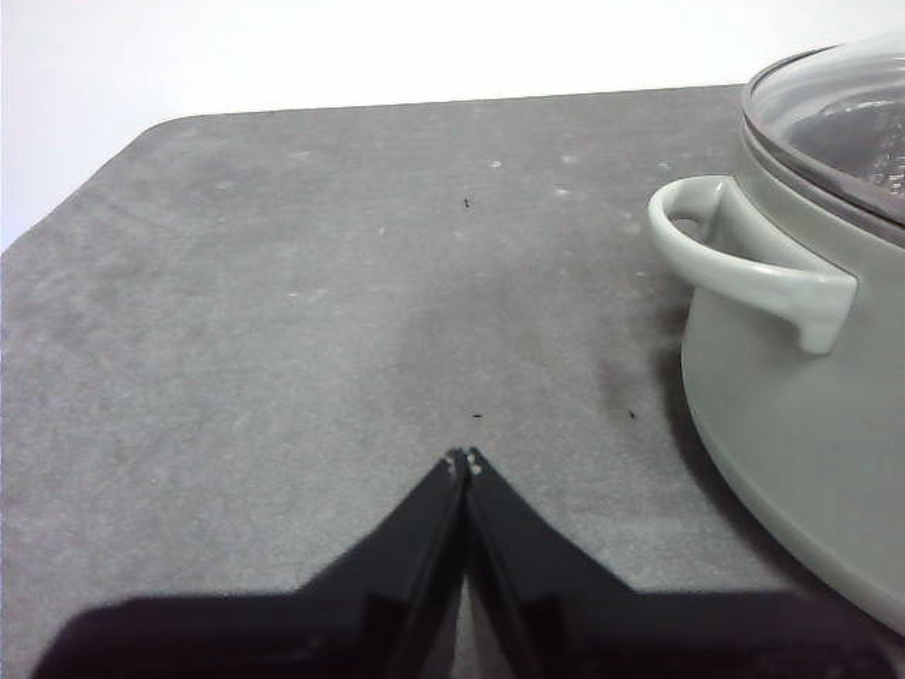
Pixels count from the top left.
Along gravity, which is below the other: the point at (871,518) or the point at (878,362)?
point at (871,518)
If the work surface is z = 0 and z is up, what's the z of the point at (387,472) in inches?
0.0
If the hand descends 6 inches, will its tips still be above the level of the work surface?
No
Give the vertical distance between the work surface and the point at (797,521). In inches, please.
1.3
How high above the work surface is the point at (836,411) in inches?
3.2
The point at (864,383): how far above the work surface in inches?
3.7
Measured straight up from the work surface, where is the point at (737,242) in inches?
4.4
